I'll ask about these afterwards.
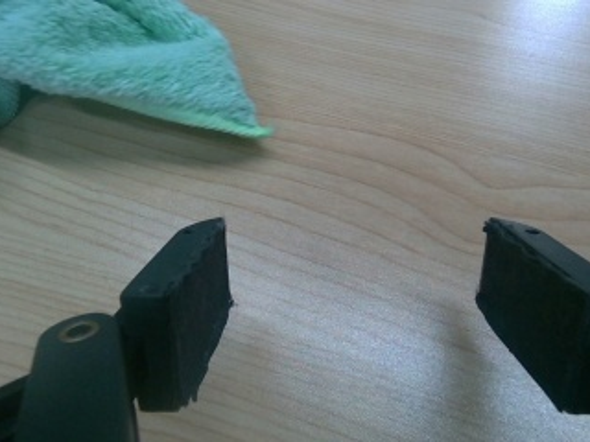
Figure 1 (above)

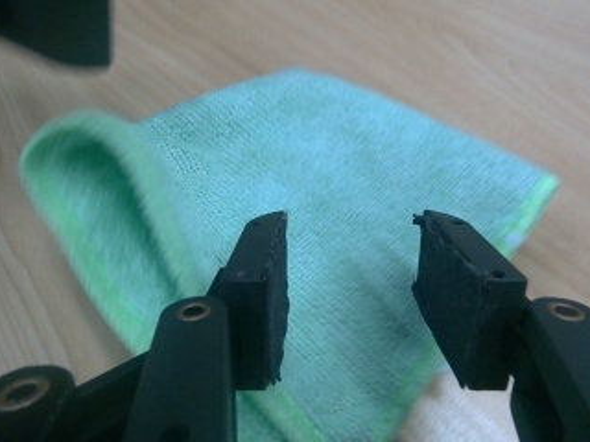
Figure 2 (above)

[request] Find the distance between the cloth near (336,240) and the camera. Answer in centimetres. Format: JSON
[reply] {"result_cm": 14.4}
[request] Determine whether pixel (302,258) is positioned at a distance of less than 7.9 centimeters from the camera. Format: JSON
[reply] {"result": false}
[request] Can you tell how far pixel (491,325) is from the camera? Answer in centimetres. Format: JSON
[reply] {"result_cm": 6.8}
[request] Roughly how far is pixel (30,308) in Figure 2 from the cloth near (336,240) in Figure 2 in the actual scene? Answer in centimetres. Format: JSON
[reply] {"result_cm": 11.4}
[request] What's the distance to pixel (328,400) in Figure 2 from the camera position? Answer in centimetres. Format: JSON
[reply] {"result_cm": 10.2}
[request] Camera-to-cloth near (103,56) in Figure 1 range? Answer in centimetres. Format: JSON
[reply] {"result_cm": 16.0}
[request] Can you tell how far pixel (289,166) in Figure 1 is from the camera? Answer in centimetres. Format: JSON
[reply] {"result_cm": 15.4}
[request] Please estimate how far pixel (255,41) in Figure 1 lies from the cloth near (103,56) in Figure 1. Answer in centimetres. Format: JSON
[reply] {"result_cm": 7.3}
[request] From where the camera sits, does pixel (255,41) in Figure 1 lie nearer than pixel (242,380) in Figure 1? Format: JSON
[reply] {"result": false}
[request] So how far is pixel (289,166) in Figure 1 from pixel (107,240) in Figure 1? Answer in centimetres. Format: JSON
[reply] {"result_cm": 6.9}
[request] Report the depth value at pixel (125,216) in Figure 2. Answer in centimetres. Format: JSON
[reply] {"result_cm": 14.7}
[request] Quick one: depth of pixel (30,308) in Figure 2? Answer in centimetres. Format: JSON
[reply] {"result_cm": 15.1}
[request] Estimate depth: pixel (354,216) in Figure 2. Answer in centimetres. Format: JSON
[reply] {"result_cm": 15.2}
